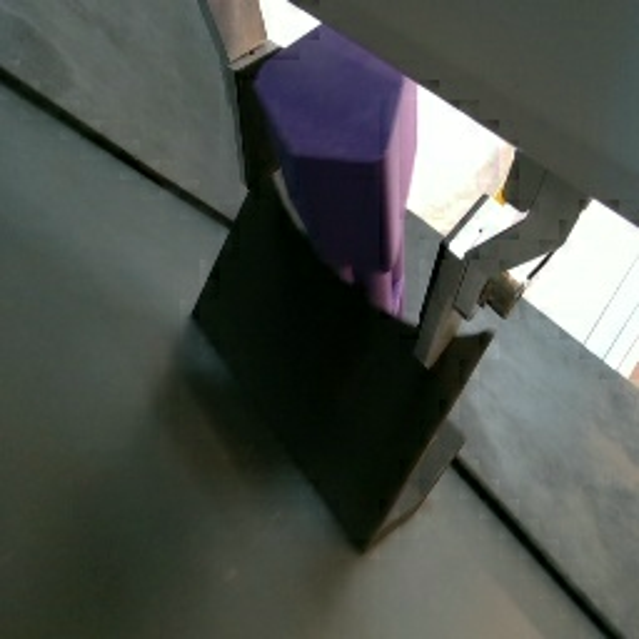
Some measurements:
What is the depth value of point (66, 600)? 67 mm
Is point (537, 388) further away from the camera than point (63, 355)? yes
Estimate the true distance between point (66, 600) and point (153, 540). 22 mm
Where along the depth axis is point (478, 273), counting from the camera? 134 mm
So how far away from us is point (153, 540) in this picture? 87 mm
Checking: how far is point (148, 525) from my camera right now? 89 mm
